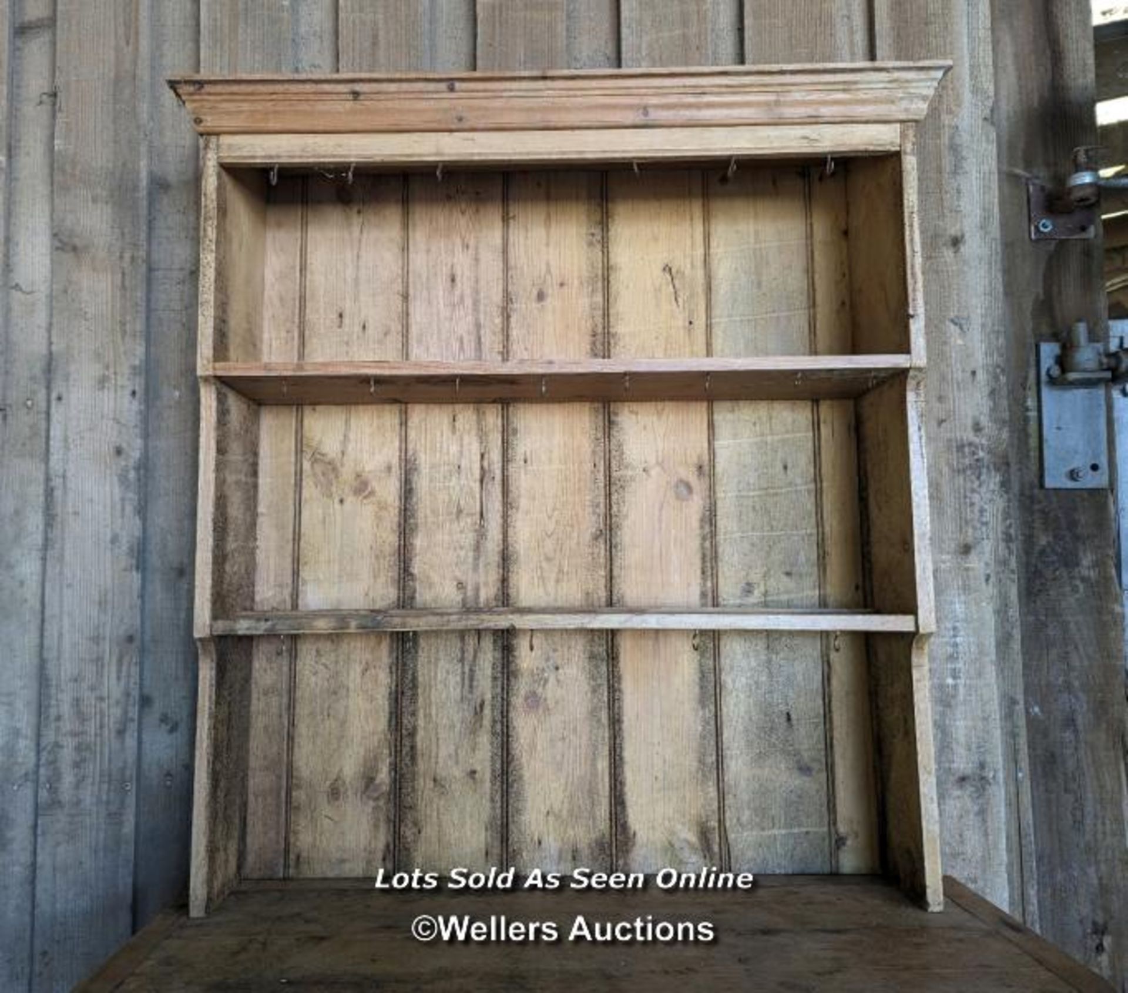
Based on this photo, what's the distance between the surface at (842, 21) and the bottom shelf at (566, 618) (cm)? Looks like 112.1 cm.
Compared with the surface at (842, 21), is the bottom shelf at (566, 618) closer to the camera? Yes.
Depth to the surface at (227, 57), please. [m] Around 1.728 m.
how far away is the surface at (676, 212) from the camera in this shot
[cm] That's 166.7 cm.
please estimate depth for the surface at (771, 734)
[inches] Roughly 62.8 in.
